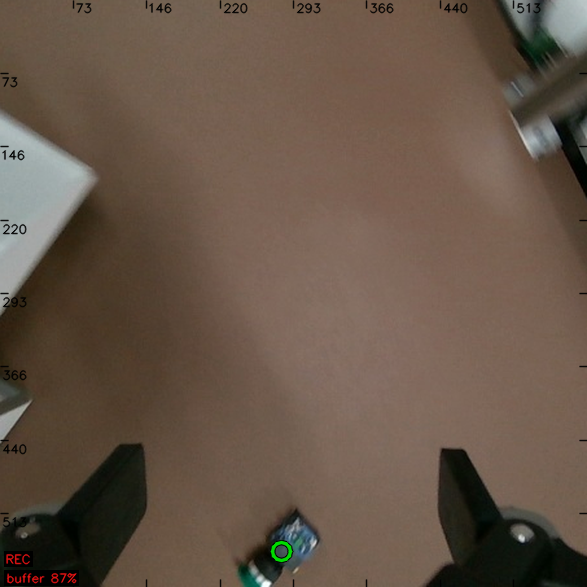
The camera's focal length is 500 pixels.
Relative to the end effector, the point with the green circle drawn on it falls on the left.
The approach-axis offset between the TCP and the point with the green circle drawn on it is twenty-eight centimetres.
